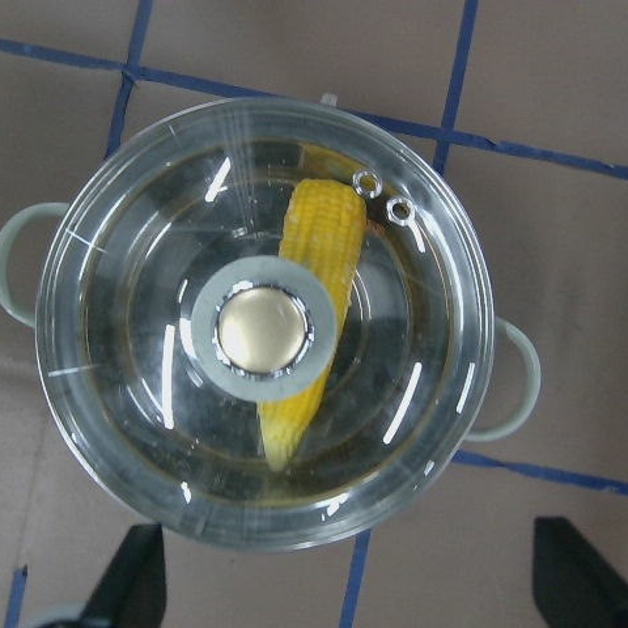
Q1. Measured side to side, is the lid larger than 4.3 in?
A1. Yes.

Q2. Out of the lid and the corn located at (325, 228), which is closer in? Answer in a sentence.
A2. The corn sits closer.

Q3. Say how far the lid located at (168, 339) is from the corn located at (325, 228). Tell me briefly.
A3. 5.4 in

